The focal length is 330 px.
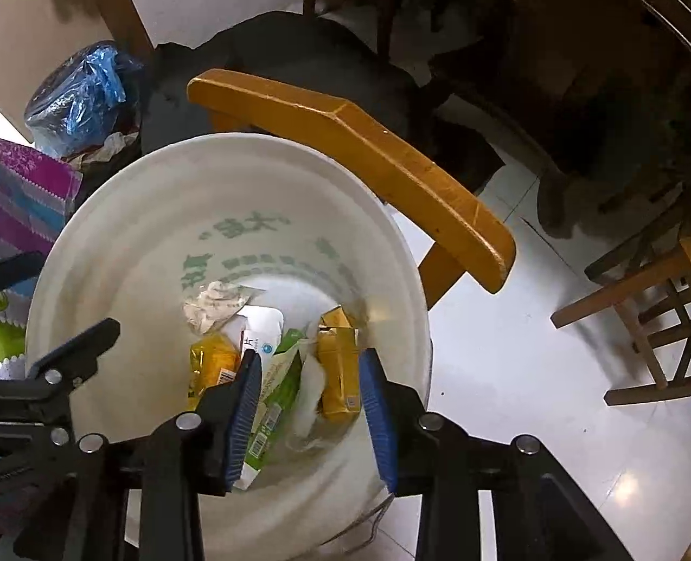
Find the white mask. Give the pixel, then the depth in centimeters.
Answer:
(309, 400), 29.8 centimeters

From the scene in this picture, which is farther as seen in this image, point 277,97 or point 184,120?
point 184,120

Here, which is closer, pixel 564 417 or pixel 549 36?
pixel 549 36

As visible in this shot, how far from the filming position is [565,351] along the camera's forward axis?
69.9cm

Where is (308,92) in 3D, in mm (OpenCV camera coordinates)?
(-23, -129, 203)

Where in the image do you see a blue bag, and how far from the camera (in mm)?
(78,102), 577 mm

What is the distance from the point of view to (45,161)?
40.9 centimetres

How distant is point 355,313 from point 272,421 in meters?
0.12

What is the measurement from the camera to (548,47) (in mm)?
539

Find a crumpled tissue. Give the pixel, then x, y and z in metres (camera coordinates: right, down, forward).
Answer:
(217, 308), at (-0.133, 0.029, 0.329)

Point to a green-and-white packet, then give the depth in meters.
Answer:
(276, 400), 0.278 meters

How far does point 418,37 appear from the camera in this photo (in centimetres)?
106.3

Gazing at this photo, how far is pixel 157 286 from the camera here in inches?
11.06

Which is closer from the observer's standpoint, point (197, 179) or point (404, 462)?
point (404, 462)

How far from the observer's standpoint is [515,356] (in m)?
0.70

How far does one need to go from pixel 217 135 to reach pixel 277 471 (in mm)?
269

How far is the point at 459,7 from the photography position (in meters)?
0.93

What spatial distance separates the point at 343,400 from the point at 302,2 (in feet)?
4.80

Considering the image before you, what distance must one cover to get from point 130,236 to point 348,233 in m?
0.17

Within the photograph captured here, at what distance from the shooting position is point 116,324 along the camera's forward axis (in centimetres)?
13.4

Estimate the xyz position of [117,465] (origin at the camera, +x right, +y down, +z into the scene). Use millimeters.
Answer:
(-53, 46, 57)
